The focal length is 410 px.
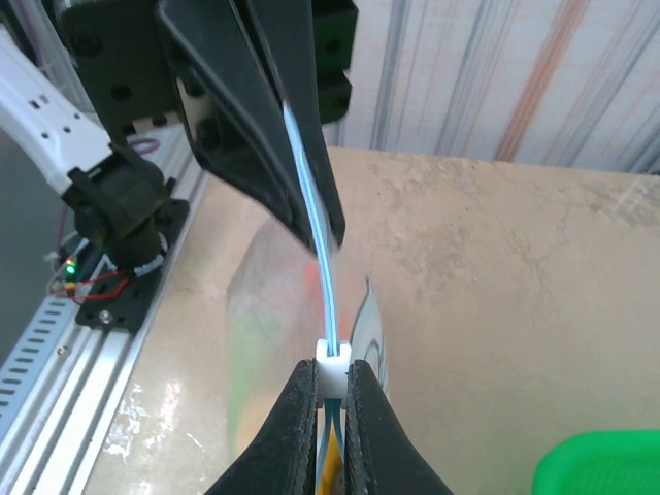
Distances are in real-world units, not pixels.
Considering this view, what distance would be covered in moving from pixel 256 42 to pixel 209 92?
19mm

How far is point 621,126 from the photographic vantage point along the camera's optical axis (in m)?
0.65

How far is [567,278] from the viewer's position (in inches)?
20.06

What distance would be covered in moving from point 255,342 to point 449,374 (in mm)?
207

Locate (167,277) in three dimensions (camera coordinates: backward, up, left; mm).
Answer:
(-484, -39, 191)

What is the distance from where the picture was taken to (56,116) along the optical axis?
35.5cm

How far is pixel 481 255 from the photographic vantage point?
1.732 feet

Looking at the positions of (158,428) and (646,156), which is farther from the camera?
(646,156)

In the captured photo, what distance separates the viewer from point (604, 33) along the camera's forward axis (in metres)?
0.55

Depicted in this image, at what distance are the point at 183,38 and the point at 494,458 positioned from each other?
0.41 meters

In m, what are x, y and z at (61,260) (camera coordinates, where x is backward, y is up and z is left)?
(-0.491, -0.019, 0.324)

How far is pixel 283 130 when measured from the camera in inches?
4.36

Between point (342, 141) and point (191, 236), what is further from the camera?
point (342, 141)

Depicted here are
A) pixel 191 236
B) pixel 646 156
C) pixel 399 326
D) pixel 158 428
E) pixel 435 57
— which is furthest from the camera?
pixel 646 156

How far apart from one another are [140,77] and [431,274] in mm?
428

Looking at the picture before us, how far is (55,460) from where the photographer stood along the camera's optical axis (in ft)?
1.17

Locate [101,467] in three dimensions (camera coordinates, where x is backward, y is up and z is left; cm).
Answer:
(-35.4, -19.6, 19.9)

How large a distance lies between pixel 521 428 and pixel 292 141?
400mm

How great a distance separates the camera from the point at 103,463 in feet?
1.17

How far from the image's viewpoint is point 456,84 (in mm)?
623

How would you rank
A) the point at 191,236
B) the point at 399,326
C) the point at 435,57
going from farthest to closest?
the point at 435,57 → the point at 191,236 → the point at 399,326

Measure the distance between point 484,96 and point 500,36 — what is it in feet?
0.30

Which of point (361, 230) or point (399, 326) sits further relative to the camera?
point (361, 230)
